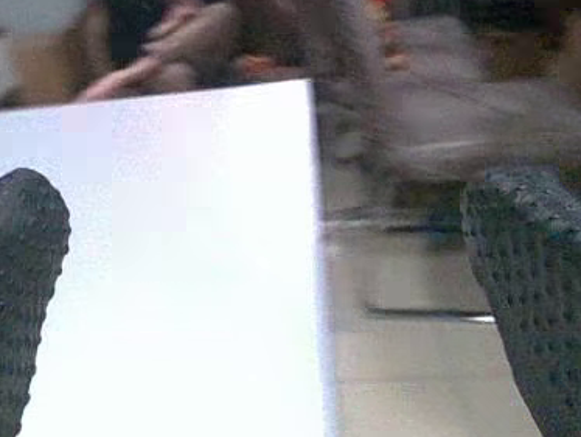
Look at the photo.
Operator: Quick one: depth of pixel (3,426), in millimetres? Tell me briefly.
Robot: The depth of pixel (3,426) is 75 mm.
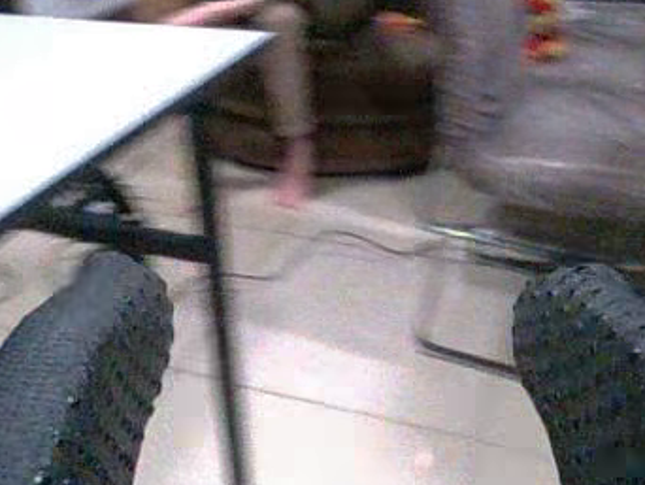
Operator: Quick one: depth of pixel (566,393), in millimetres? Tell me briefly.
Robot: The depth of pixel (566,393) is 92 mm.
